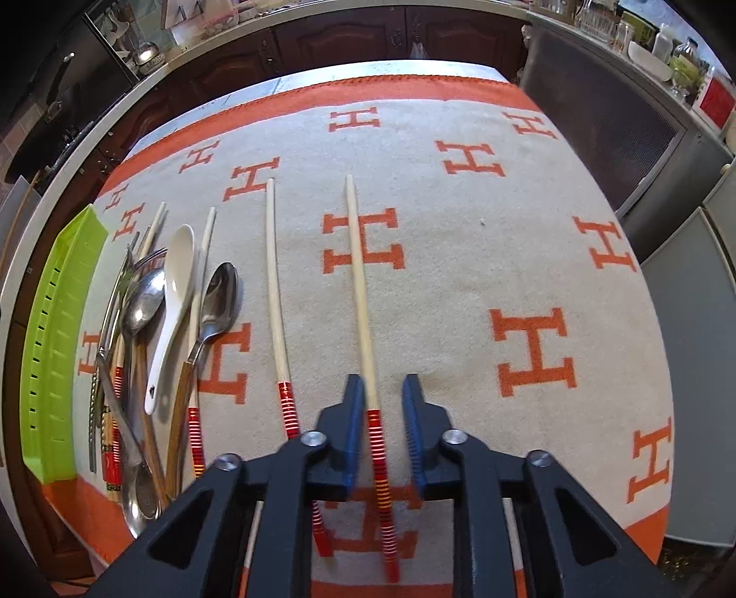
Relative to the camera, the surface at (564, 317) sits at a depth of 0.14 meters.
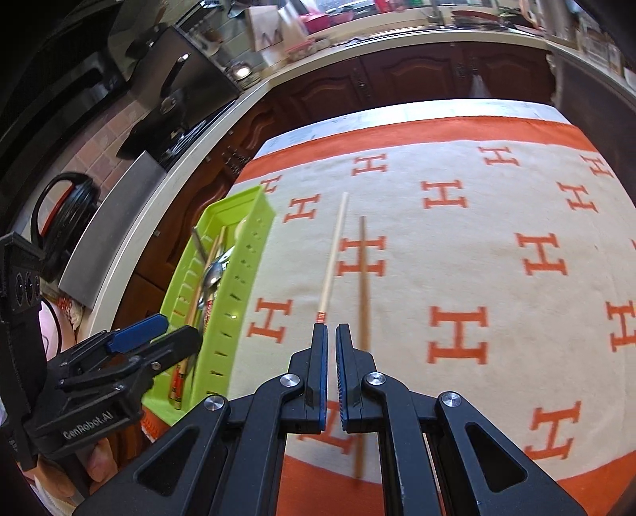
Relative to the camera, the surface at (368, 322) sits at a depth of 0.19 meters.
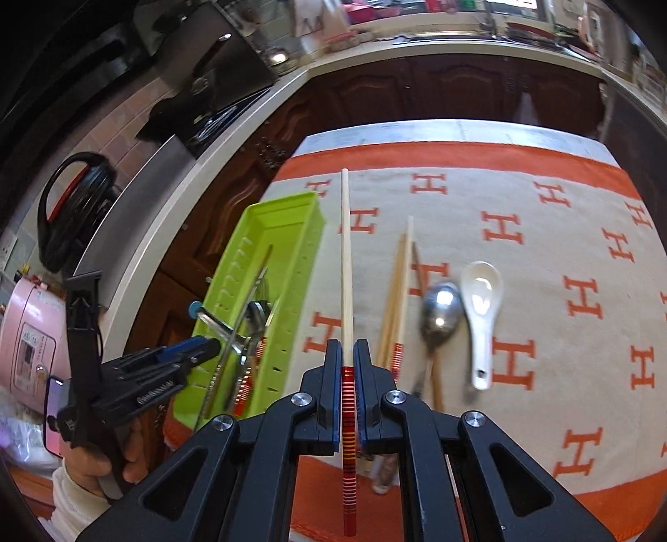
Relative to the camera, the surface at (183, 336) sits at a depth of 0.42 meters.
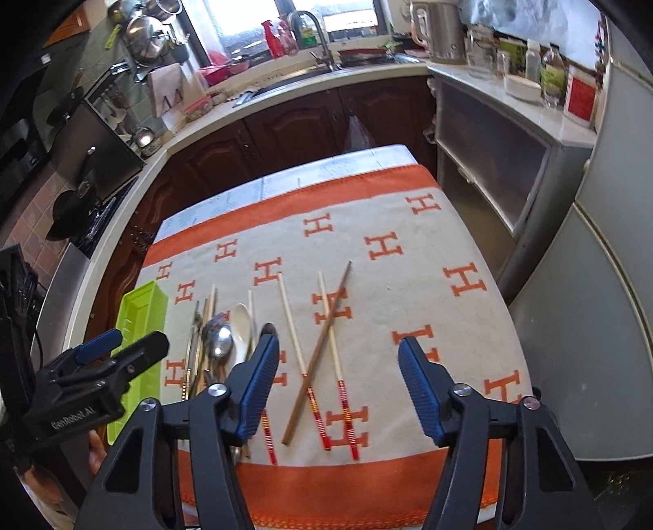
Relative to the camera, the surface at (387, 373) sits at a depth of 0.26 meters.
